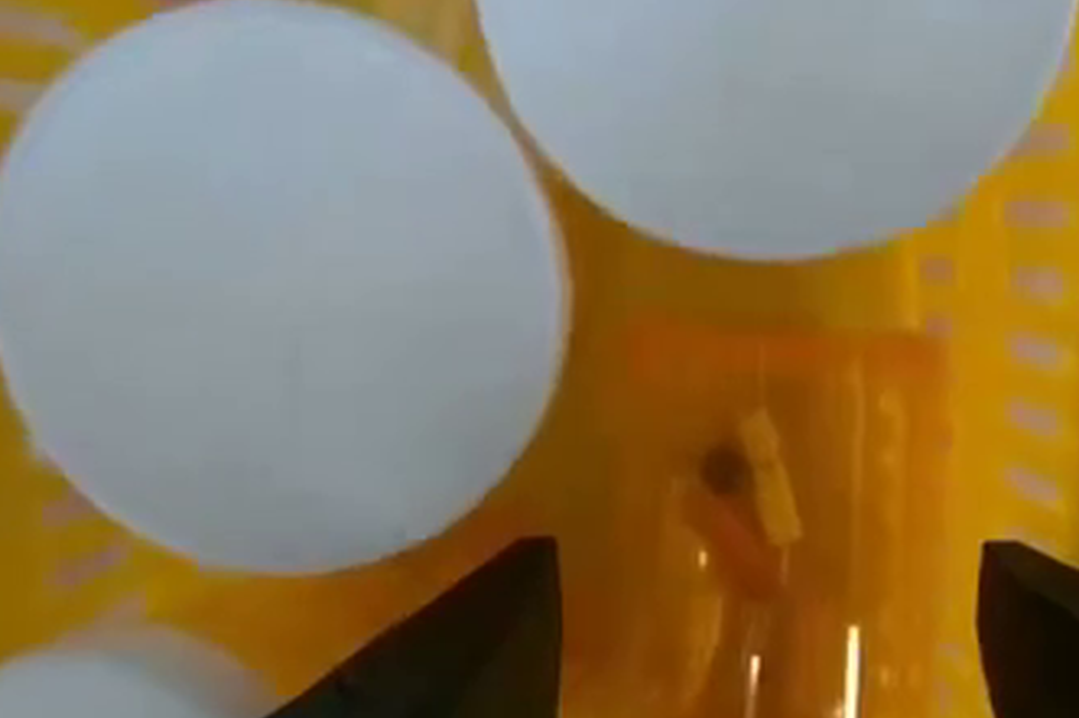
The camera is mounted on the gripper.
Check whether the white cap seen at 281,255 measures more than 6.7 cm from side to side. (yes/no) No
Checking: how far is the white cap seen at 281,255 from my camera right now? 7.7 cm
